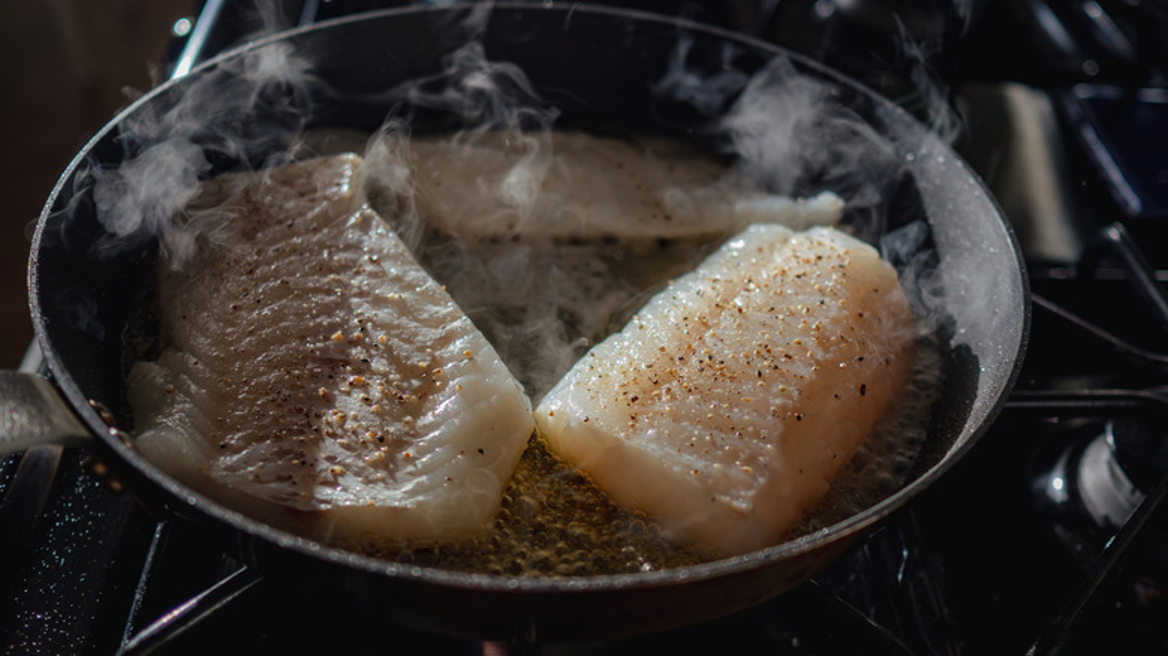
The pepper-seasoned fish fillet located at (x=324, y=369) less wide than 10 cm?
yep
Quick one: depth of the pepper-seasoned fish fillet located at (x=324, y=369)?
From the viewpoint of this photo, the pepper-seasoned fish fillet located at (x=324, y=369) is 31.1 cm away.
